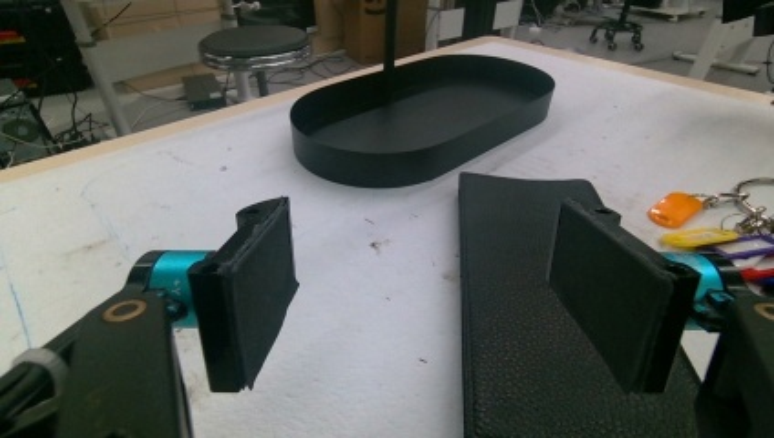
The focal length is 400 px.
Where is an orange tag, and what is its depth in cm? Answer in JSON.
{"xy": [676, 208], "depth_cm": 27.6}
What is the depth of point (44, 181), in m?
0.308
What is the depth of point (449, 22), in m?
2.086
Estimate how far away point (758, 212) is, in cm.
27.2
